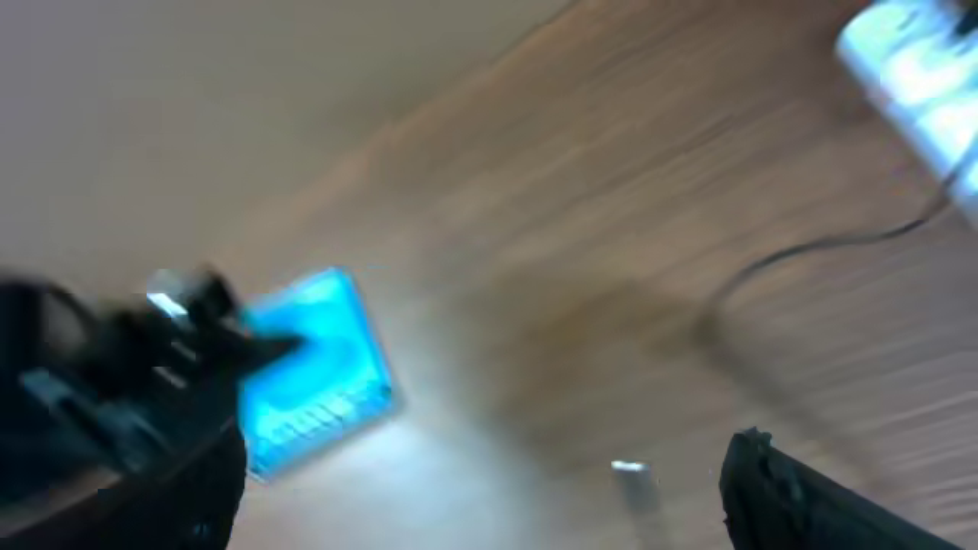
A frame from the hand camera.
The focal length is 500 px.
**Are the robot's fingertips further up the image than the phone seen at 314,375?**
No.

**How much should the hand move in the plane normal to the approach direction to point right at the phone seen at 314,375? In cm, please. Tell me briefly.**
Shift 8.1 cm left and 7.0 cm down.

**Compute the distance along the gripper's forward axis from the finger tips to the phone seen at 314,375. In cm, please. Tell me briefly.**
Around 12.1 cm to go.

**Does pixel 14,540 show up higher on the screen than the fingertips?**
No.

